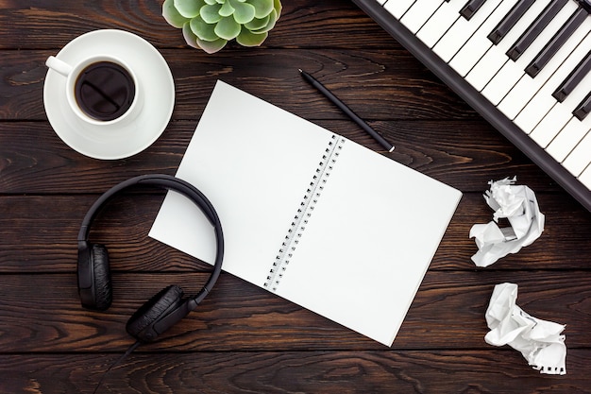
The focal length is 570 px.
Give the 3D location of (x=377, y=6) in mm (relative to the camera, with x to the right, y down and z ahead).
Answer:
(113, -264, 787)

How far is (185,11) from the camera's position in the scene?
0.75 meters

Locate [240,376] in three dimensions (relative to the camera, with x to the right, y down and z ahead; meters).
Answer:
(-0.09, 0.28, 0.88)

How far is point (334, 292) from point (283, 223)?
5.2 inches

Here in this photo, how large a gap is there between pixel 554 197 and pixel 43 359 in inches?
32.7

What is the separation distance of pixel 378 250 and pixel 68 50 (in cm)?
54

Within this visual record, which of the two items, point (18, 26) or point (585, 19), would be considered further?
point (18, 26)

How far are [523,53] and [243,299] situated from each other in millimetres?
530

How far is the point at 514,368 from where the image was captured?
89 cm

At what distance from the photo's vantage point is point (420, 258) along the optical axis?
2.89 ft

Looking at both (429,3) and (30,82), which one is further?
(30,82)

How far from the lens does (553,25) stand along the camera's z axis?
0.74 metres

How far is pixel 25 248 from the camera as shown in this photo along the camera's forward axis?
873 millimetres

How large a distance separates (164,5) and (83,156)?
26 centimetres

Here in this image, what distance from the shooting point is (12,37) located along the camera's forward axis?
2.84 feet

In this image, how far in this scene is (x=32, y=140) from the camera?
0.87 m

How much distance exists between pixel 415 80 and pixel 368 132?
4.4 inches

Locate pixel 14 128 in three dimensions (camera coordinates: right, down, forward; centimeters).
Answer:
(-43, -11, 87)

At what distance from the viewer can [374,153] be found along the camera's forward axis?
877 mm

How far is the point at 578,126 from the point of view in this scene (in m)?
0.75

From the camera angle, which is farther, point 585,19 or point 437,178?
point 437,178
